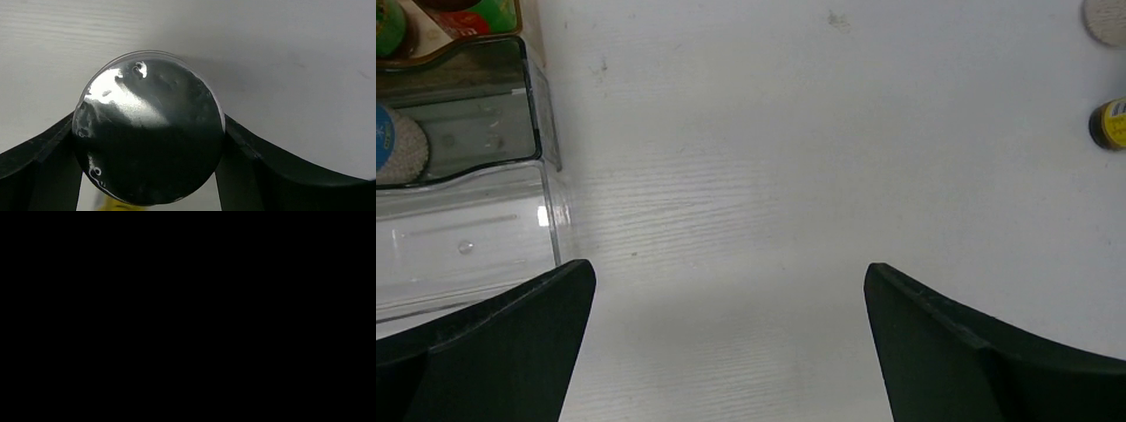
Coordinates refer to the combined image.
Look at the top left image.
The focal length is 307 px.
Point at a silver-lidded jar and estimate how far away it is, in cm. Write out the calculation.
Pixel: (149, 122)
Opposite edges: (112, 62), (183, 197)
Apparent size = sqrt((183 - 112)**2 + (197 - 62)**2) = 153 px
True size ~ 5.5 cm
Distance from the camera = focal length * true size / apparent size = 307 * 5.5 / 153 = 11.0 cm
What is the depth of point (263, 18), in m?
0.264
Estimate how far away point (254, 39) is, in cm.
26.5
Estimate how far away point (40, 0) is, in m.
0.260
